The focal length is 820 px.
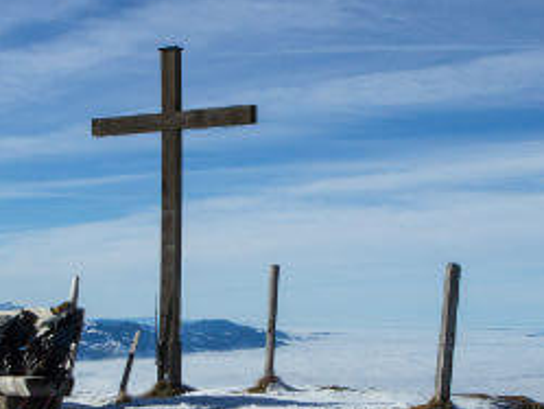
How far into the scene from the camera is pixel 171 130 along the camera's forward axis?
15.6 meters

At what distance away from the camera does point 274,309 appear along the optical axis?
62.7 ft

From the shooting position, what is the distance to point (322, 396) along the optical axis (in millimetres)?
15426

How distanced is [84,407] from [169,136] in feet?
17.7

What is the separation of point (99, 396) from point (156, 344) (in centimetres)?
156

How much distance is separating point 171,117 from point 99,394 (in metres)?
5.40

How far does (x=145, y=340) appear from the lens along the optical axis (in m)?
16.1

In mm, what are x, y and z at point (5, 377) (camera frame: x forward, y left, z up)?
(11395, 3817, -2475)

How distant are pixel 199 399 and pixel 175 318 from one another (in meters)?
2.00

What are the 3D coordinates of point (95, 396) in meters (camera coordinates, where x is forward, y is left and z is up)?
(14.74, 3.26, -3.55)

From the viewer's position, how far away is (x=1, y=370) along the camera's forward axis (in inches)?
470

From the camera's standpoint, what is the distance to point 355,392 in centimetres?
1689

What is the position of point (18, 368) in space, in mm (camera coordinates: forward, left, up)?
(11960, 3804, -2464)

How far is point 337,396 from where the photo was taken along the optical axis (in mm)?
15623

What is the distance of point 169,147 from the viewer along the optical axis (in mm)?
15612

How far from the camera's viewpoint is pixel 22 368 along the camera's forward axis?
11.9 metres
